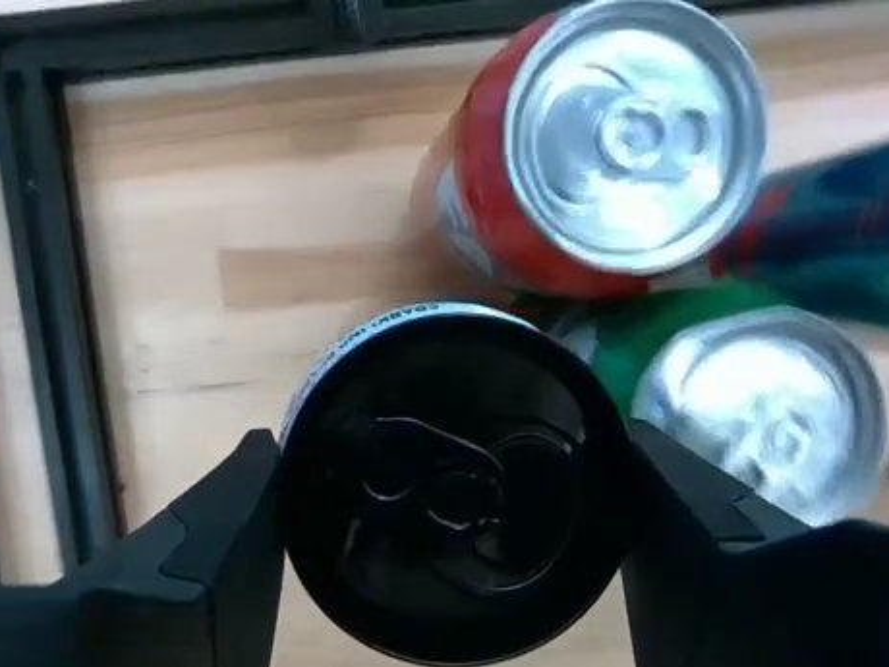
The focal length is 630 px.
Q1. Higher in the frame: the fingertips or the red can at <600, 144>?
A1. the red can at <600, 144>

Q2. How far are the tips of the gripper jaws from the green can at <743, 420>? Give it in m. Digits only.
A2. 0.079

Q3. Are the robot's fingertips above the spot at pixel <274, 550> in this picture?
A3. yes

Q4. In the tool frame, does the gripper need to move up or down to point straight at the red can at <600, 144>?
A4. up

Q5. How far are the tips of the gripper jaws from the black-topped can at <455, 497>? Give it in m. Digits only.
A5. 0.017

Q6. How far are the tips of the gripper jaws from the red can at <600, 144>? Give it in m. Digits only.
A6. 0.083

